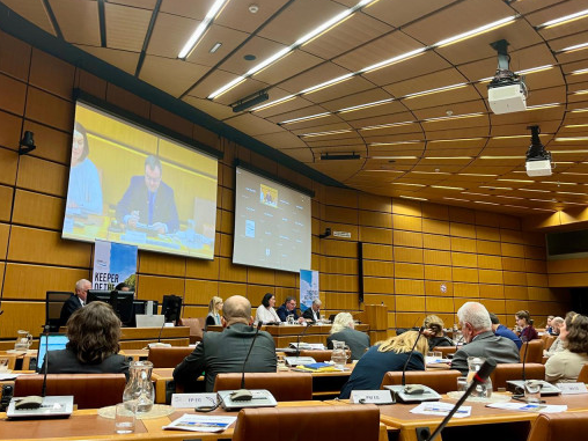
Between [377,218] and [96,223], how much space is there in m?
9.47

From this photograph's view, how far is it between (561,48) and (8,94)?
7468 mm

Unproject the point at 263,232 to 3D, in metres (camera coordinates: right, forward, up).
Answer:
(-0.71, 10.96, -0.26)

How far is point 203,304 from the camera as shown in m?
9.33

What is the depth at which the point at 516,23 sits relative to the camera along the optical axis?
5.81m

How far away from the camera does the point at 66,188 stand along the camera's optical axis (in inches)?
279

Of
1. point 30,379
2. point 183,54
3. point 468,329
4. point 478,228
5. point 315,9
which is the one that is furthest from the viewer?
point 478,228

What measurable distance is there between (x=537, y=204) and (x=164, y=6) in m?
14.2

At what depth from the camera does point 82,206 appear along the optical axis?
7155 mm

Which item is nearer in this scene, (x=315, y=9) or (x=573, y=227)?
(x=315, y=9)

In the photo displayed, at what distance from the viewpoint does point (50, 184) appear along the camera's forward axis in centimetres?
690

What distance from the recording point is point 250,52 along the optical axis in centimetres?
670

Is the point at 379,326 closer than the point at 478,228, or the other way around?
the point at 379,326

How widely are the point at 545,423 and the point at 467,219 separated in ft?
54.5

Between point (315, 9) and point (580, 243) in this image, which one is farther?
point (580, 243)

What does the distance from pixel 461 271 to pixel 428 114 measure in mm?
9163

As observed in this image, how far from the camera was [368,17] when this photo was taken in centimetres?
575

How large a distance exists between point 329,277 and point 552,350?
7.62 m

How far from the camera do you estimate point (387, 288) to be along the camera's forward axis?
1460cm

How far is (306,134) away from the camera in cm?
998

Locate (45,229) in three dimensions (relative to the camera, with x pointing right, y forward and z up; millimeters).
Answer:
(-3566, 6777, -133)

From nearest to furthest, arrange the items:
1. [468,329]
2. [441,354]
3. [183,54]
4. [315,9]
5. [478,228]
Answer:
[468,329], [441,354], [315,9], [183,54], [478,228]

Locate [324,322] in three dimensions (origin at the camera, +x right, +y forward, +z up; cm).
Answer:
(66, 1033, -219)
